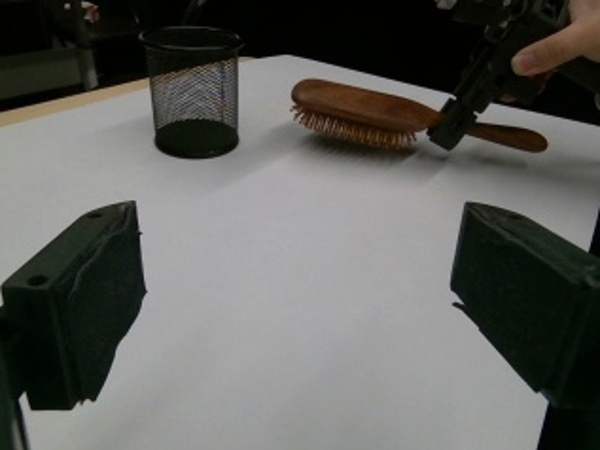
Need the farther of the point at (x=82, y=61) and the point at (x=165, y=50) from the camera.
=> the point at (x=82, y=61)
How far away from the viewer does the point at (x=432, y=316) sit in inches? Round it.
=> ~10 inches
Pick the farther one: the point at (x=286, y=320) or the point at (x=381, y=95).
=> the point at (x=381, y=95)
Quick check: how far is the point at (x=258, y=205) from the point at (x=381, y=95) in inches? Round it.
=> ~7 inches
